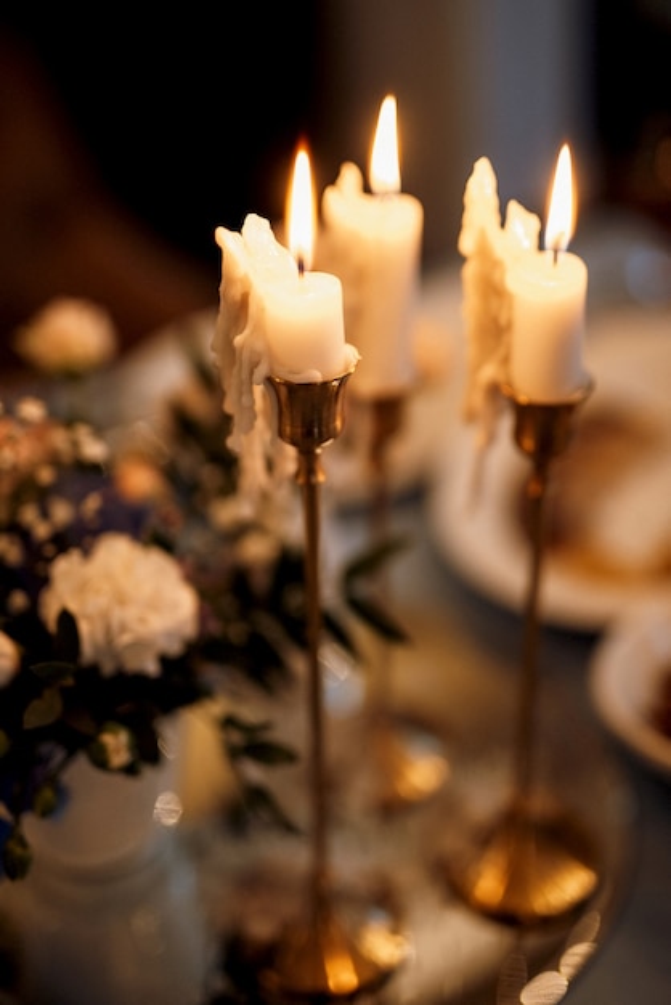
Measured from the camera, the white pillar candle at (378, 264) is 23 inches away.
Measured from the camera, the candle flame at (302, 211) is 20 inches away.
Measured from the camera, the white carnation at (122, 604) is 22 inches away.
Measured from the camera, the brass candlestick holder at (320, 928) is 24 inches away.
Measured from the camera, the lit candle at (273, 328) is 20 inches away.
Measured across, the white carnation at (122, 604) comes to 2 inches.
